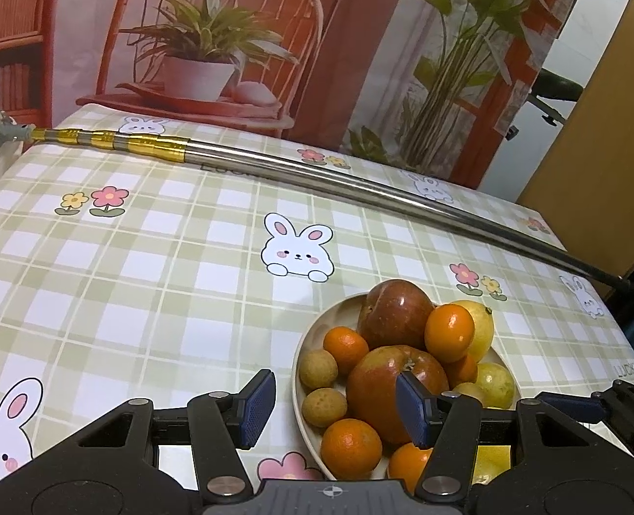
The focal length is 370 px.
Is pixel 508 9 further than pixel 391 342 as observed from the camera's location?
Yes

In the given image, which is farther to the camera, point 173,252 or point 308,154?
point 308,154

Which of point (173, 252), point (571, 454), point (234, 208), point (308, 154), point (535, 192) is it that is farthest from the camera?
point (535, 192)

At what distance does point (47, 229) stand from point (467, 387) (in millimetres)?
373

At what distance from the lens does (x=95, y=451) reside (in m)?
0.060

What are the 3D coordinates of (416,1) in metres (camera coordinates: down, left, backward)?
(-0.499, -0.181, -0.555)

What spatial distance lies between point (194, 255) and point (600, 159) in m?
0.744

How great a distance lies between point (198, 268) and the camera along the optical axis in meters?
0.295

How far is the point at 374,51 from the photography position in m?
0.627

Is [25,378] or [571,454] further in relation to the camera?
[25,378]

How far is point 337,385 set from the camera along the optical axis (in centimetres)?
23.4

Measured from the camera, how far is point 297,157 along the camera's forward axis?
0.508m

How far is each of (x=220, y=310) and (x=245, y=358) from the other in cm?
4.7

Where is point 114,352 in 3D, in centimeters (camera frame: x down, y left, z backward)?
(6.1, 13.8, -21.5)

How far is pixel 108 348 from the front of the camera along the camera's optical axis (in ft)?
0.706

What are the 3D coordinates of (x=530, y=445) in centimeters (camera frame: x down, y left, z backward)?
(4.0, -4.7, -6.2)

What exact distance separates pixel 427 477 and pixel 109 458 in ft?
0.214

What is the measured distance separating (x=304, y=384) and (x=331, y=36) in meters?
0.626

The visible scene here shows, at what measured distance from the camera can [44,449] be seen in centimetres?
14.8

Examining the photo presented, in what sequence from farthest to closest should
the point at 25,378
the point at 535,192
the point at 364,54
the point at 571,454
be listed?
the point at 535,192, the point at 364,54, the point at 25,378, the point at 571,454

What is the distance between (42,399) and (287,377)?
172 millimetres

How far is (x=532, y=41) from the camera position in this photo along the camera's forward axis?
1.988 feet

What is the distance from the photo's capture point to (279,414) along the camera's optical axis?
22.0 cm
